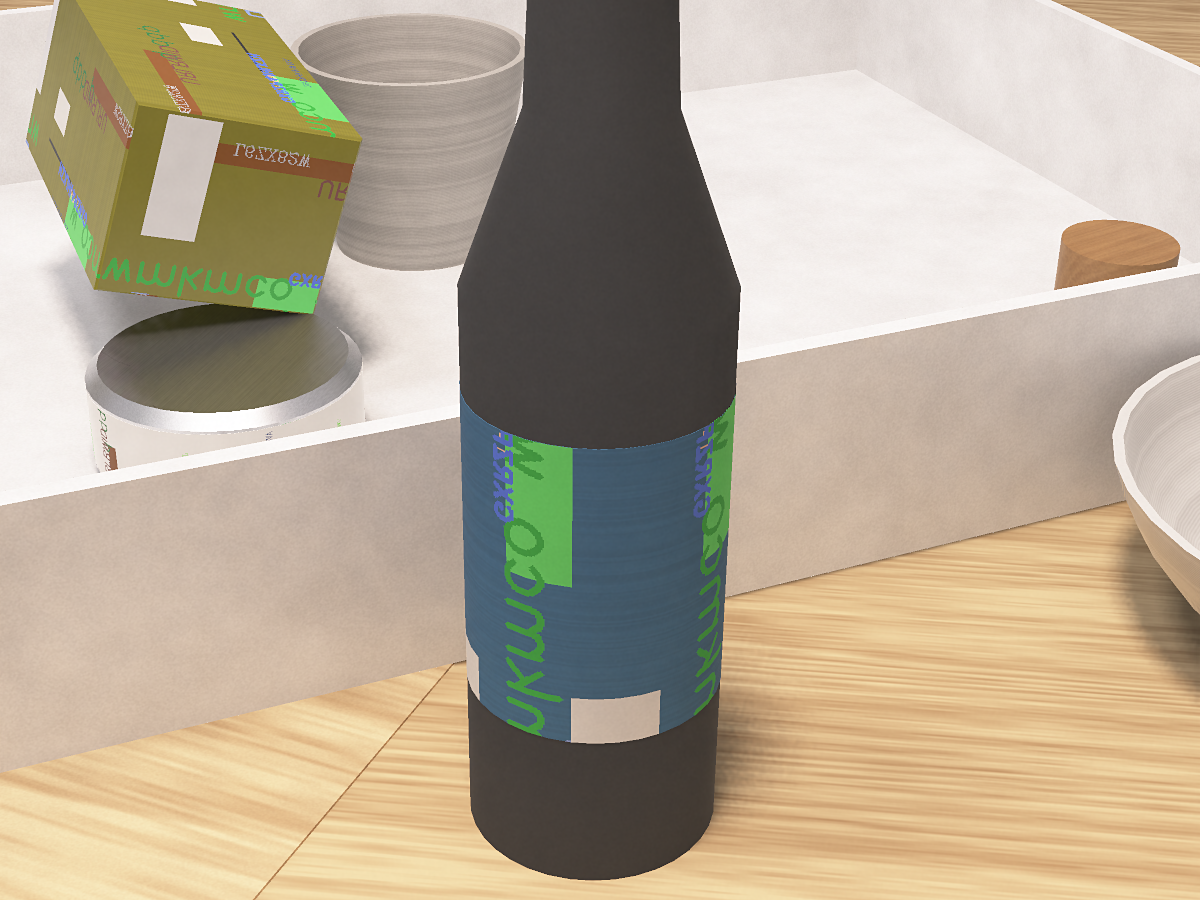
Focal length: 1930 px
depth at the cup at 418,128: 0.703 meters
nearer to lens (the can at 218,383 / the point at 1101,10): the can at 218,383
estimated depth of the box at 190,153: 0.581 meters
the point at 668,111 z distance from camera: 0.380 meters
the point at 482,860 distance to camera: 0.455 meters
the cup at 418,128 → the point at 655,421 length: 0.339 meters
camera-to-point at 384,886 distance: 0.447 meters
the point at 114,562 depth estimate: 0.466 meters
